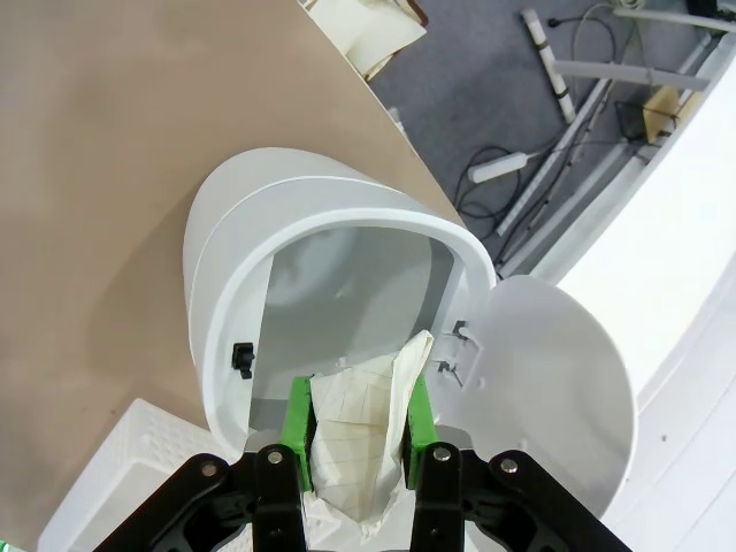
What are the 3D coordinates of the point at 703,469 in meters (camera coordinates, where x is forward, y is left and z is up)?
(0.874, -1.016, -0.555)

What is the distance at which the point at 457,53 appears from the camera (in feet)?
3.928

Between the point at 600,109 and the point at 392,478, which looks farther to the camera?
the point at 600,109

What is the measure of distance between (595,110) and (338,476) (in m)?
1.934

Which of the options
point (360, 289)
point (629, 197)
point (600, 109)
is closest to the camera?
point (360, 289)

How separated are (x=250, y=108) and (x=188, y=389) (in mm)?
210

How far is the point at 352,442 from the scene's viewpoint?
118 millimetres

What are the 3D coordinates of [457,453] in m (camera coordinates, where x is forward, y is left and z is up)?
(0.099, -0.023, -0.043)

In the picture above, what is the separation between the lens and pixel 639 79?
105.4 cm

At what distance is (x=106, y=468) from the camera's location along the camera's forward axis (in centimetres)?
24.7

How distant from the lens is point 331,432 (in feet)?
0.392

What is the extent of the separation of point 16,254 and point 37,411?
0.434 feet

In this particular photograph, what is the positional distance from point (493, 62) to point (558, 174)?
0.590 m

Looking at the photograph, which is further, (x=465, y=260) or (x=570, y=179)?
(x=570, y=179)

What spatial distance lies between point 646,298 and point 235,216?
670 millimetres

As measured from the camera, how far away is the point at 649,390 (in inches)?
43.80

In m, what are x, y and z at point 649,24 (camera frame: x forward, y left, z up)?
(1.489, -1.461, 1.360)

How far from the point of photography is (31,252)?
0.660 ft

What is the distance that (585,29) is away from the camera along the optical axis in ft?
4.468

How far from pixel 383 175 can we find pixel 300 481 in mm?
230

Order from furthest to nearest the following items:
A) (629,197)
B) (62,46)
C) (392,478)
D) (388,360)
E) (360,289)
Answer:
(629,197) > (360,289) > (62,46) > (388,360) > (392,478)

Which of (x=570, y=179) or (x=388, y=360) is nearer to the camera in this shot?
(x=388, y=360)

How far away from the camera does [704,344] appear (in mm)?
1057
